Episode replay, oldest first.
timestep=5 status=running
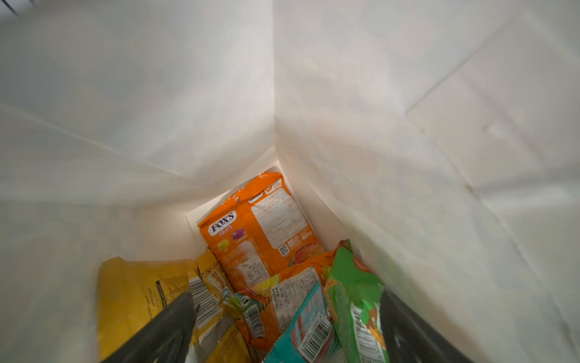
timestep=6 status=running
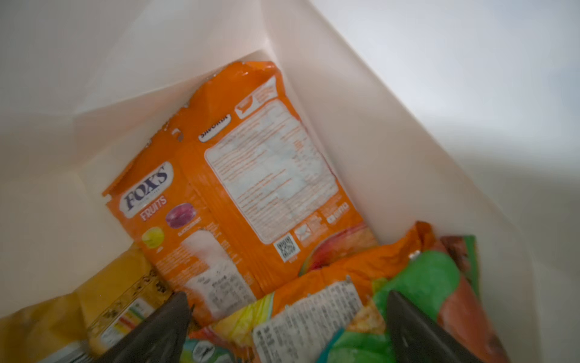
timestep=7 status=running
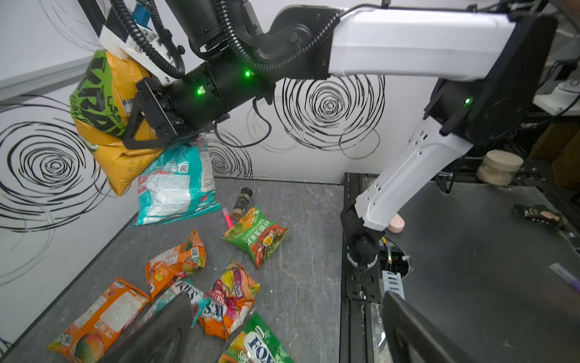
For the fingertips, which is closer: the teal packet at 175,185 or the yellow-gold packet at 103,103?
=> the teal packet
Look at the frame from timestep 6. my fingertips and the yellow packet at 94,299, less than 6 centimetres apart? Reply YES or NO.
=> NO
